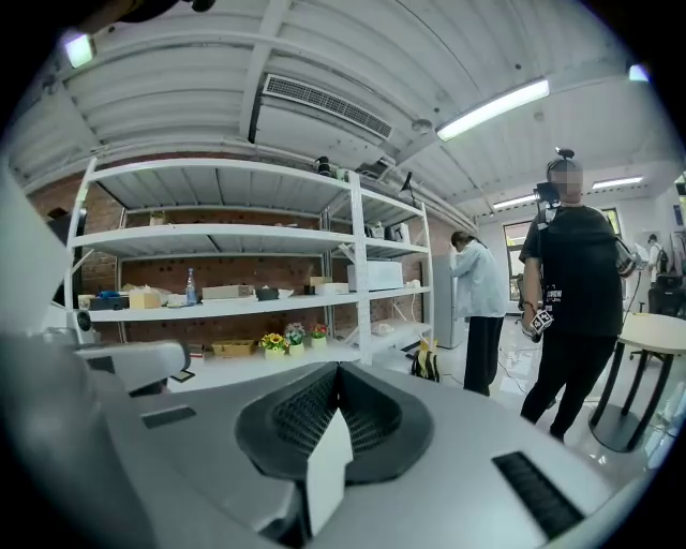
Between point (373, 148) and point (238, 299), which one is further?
point (373, 148)

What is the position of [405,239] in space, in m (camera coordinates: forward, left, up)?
(1.582, -0.686, 0.437)

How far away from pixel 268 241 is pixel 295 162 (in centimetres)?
122.8

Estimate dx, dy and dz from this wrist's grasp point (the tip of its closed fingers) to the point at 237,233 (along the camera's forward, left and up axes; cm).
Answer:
(67.3, 54.2, 31.7)

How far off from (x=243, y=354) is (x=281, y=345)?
1.091ft

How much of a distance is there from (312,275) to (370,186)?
5.360ft

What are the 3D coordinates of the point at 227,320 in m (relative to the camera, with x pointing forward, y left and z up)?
(1.275, 0.993, -0.339)

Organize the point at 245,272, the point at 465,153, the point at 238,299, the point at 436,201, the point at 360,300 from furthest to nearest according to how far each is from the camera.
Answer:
the point at 436,201
the point at 465,153
the point at 245,272
the point at 360,300
the point at 238,299

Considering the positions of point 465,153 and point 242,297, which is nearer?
point 242,297

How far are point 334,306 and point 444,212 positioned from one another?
10.548 feet

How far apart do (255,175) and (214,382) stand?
51.97 inches

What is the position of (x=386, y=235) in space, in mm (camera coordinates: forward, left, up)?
(1524, -462, 456)

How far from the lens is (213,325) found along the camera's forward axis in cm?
120.8

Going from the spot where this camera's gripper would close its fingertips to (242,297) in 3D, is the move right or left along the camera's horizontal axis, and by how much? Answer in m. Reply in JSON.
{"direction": "left", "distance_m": 0.517}

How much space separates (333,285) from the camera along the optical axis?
120.9 cm

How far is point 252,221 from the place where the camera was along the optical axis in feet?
4.64

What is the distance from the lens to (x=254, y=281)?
1.42m

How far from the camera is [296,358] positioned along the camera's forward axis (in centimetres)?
108.2

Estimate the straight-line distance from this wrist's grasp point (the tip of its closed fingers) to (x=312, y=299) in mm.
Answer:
903

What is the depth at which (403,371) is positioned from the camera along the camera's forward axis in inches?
59.01

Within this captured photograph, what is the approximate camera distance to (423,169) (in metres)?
2.27

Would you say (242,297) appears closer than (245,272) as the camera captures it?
Yes

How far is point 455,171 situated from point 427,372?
316.8cm

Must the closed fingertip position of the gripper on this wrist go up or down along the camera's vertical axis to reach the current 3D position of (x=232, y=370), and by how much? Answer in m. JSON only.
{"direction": "down", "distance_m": 0.518}

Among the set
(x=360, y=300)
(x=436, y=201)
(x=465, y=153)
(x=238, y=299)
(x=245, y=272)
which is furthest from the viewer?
(x=436, y=201)

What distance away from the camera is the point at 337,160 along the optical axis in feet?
5.49

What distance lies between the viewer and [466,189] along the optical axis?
267.7 cm
